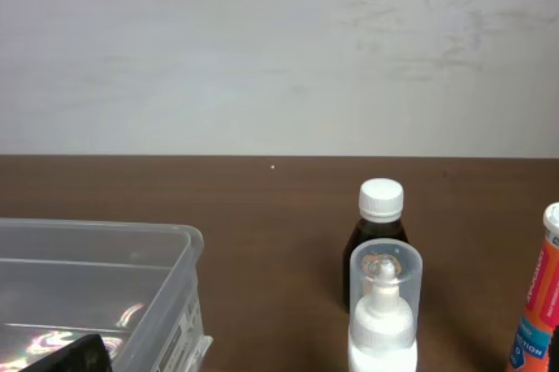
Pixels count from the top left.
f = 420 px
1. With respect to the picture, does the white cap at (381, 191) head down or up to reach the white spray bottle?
Down
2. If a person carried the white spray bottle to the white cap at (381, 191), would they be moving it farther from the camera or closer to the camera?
Farther
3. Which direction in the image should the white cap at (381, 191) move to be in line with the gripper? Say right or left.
Left
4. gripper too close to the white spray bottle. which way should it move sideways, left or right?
Left
